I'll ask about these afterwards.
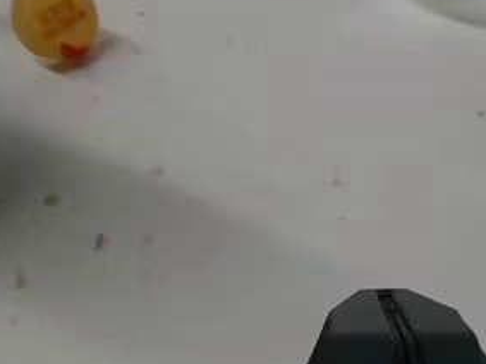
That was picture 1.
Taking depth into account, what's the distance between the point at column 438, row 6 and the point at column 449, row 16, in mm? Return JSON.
{"result_mm": 7}
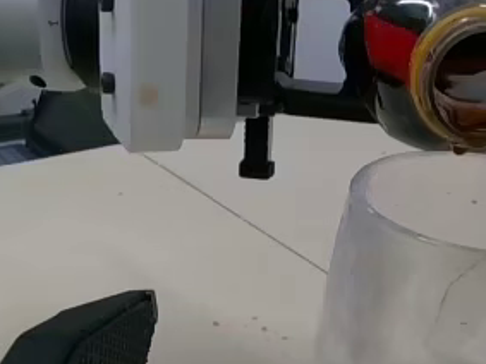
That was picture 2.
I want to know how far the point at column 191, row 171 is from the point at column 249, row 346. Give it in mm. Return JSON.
{"result_mm": 259}
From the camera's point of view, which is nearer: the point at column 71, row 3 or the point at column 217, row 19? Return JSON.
{"result": "point at column 217, row 19"}
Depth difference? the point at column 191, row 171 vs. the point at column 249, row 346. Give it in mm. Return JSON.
{"result_mm": 235}
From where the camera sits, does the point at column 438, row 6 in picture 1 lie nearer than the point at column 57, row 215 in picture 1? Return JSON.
{"result": false}
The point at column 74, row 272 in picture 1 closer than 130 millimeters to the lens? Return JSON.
{"result": false}
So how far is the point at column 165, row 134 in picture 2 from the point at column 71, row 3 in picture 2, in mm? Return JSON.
{"result_mm": 64}
